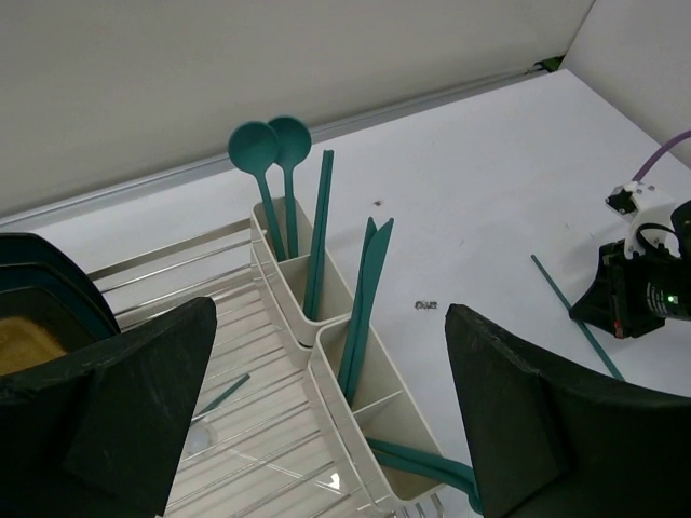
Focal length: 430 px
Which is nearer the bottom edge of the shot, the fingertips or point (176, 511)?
Point (176, 511) is closer to the bottom edge than the fingertips.
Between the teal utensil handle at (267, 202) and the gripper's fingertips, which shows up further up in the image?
The teal utensil handle at (267, 202) is further up in the image.
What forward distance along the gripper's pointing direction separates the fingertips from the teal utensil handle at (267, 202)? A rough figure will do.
Close to 0.19 meters.
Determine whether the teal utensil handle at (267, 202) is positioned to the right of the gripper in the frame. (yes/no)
no
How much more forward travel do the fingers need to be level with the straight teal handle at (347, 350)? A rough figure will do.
0.07 meters ahead.
